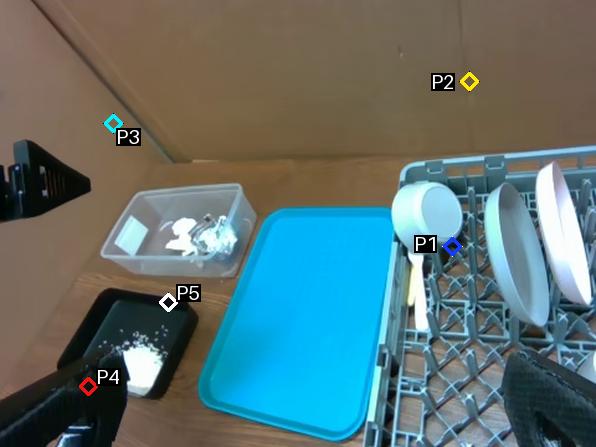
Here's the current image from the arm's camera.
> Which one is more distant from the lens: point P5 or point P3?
point P3
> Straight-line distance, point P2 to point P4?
28.4 inches
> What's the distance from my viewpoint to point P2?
26.1 inches
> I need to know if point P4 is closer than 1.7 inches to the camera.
nope
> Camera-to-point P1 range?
26.1 inches
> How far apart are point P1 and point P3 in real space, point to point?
37.3 inches
